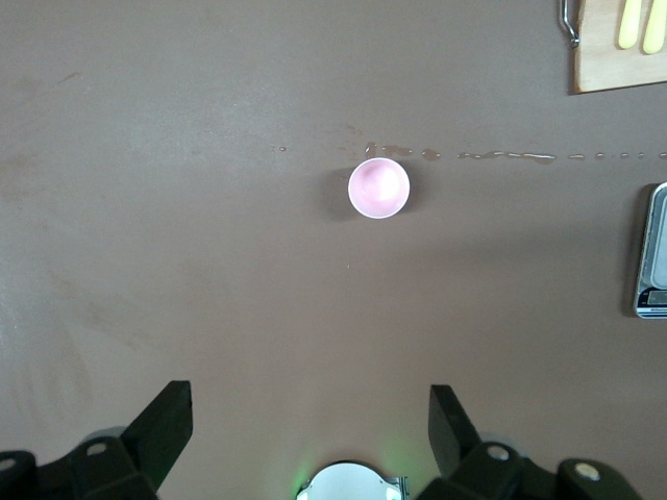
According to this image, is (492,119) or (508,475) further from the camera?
(492,119)

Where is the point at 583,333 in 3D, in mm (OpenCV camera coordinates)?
(390, 126, 634)

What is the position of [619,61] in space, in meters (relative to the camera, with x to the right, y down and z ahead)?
(0.367, -0.250, 0.520)

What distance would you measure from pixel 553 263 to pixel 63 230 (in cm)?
76.6

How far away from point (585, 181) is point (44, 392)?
3.141 feet

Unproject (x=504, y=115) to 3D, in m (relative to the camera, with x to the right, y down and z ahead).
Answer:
(0.234, -0.194, 0.559)

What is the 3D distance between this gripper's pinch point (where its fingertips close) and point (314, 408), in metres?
0.57

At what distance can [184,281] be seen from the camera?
0.65m

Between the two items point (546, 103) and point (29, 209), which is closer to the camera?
point (546, 103)

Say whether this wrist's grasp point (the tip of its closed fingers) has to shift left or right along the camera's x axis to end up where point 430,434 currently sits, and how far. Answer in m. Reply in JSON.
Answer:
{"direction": "right", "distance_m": 0.045}

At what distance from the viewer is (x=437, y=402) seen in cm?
13.9

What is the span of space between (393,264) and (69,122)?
0.53m

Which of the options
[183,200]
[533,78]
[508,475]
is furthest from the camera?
[183,200]

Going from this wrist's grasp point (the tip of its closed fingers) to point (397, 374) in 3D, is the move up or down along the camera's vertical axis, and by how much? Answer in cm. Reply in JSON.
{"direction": "down", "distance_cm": 13.7}

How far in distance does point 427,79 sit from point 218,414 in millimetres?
639

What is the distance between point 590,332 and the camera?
0.63 meters

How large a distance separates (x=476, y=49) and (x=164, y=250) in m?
0.54

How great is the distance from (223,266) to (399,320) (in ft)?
0.96

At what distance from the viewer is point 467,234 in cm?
60.4

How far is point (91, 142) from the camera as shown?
59.8cm

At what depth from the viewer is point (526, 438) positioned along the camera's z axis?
68.7 centimetres

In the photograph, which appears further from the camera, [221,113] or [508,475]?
[221,113]

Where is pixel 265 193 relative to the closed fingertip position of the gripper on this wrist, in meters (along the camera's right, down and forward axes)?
(-0.097, -0.154, 0.440)

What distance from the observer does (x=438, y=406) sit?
136mm

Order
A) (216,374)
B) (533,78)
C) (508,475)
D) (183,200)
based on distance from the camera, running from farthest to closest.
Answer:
(216,374) → (183,200) → (533,78) → (508,475)

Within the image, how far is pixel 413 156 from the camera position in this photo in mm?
580

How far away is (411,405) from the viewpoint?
68.3 cm
